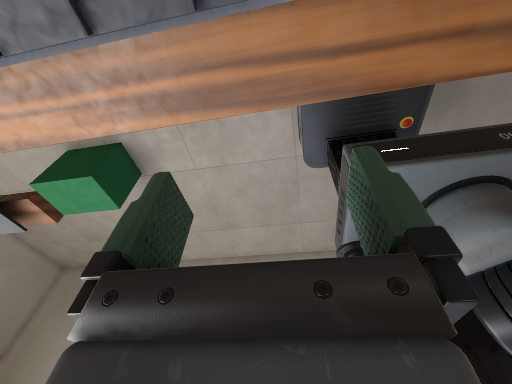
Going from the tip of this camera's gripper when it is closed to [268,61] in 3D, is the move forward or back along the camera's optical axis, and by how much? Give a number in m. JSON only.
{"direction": "forward", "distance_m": 0.187}

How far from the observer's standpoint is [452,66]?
1.033 feet

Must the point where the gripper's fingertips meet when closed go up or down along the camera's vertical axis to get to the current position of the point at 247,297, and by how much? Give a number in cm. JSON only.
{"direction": "down", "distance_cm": 3.1}

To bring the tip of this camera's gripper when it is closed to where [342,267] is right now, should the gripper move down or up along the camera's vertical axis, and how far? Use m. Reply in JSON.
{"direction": "down", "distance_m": 0.024}

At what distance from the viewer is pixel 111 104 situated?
1.212 feet

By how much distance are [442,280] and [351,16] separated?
1.087 feet

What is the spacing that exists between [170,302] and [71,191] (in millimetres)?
1399

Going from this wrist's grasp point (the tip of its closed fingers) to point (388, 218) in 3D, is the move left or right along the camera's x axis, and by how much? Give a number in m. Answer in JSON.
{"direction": "right", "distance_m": 0.042}

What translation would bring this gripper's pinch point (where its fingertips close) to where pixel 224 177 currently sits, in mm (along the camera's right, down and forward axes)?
(-200, -87, 1304)

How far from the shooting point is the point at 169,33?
30.0 cm

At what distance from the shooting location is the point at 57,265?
2.280 m

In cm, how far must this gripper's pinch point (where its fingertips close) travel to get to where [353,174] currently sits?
4.9

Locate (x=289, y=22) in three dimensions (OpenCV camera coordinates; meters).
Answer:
(0.042, -0.212, 0.288)

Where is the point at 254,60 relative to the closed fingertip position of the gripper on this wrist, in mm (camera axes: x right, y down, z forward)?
(-5, -179, 187)

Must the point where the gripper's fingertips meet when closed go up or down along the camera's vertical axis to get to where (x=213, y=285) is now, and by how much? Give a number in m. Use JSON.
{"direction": "down", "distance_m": 0.030}

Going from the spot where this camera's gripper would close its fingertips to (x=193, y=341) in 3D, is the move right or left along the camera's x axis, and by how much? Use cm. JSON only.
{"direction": "left", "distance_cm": 1.8}

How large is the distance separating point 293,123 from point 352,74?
0.866 metres

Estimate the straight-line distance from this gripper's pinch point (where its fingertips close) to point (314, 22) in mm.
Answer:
269

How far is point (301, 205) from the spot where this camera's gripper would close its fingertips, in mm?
1488

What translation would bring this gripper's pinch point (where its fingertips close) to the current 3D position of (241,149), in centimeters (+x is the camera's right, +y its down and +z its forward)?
(-8.4, -23.5, 115.8)
